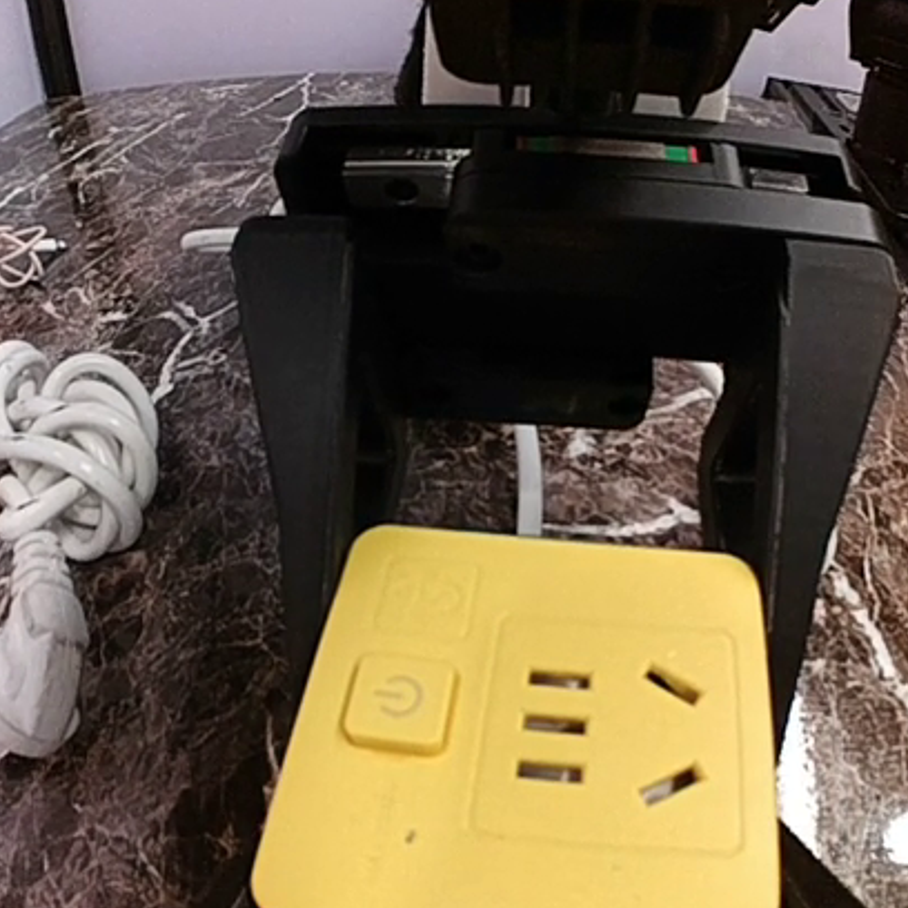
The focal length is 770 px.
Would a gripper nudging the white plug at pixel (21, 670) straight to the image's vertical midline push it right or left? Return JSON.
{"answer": "right"}
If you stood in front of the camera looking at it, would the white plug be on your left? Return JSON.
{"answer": "no"}
